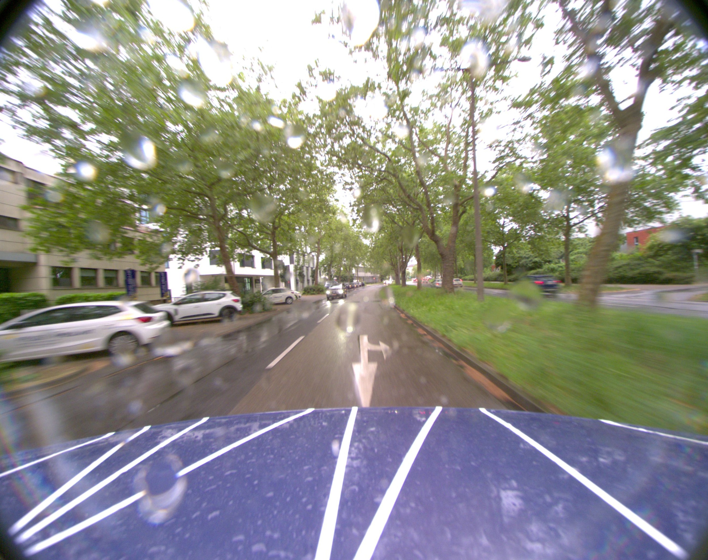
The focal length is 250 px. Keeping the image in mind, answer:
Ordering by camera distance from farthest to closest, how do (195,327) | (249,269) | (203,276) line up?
(249,269) → (203,276) → (195,327)

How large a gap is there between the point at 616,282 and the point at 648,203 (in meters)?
9.07

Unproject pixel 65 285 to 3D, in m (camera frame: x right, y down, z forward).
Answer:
(-21.42, 0.17, 18.39)

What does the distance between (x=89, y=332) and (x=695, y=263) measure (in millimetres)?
34195

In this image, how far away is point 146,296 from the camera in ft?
73.7

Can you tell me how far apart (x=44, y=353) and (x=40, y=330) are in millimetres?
563

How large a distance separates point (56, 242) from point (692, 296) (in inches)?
1210

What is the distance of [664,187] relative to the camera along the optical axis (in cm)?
1702

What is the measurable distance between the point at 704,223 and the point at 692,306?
650 inches

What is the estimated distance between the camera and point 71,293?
53.8 ft

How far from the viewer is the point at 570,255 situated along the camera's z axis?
22047mm

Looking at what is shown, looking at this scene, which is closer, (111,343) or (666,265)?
(111,343)

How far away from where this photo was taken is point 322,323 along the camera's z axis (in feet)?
34.9

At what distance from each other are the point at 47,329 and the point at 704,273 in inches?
1407

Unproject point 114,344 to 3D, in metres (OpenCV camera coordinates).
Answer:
(-6.14, 1.56, 6.34)

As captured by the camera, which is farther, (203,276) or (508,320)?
(203,276)

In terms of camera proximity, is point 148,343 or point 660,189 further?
point 660,189

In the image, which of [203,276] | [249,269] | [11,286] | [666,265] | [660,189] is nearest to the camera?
[11,286]

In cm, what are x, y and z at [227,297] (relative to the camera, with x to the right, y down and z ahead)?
(-623, 69, 1209)

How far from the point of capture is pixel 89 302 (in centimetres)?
1545

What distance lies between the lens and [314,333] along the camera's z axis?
847 cm

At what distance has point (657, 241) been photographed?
23646 mm

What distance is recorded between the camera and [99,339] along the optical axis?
245 inches
